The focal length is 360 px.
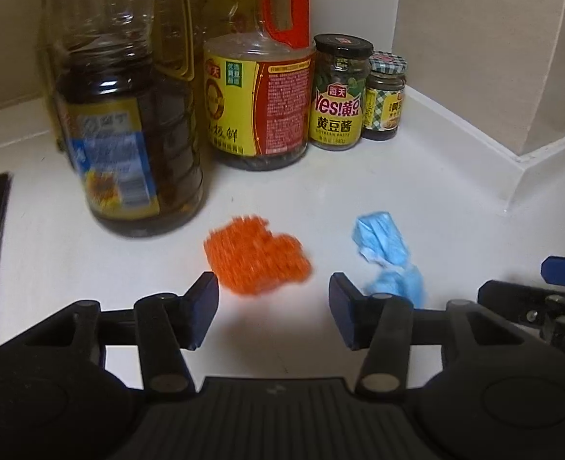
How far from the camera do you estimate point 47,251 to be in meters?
0.271

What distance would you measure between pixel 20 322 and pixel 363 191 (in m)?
0.333

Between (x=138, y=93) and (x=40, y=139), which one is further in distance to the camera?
(x=40, y=139)

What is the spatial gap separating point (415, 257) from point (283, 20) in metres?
0.232

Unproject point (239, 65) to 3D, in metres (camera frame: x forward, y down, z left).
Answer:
(0.285, -0.140, 0.037)

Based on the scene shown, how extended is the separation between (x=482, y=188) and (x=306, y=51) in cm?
24.2

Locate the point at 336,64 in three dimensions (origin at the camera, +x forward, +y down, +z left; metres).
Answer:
(0.335, -0.165, -0.055)

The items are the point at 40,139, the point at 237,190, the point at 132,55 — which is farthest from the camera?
the point at 40,139

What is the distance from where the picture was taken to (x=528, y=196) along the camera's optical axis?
35.6cm

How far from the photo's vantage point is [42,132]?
0.399m

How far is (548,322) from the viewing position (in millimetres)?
117

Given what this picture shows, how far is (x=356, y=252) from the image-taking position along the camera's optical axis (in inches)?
11.62

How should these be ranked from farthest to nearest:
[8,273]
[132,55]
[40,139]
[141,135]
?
[40,139]
[8,273]
[141,135]
[132,55]

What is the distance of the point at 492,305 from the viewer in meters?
0.153

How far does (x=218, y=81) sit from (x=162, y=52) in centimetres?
9.5

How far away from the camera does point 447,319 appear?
3.44 inches

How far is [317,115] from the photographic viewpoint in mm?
377

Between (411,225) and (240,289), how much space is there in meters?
0.174

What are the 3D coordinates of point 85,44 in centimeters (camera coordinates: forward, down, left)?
(18.6, -11.7, 12.8)

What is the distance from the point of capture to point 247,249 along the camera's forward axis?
0.778 feet

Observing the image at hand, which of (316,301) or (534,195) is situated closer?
(316,301)

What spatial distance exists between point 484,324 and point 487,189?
1.085 feet

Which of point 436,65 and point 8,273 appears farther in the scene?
point 436,65
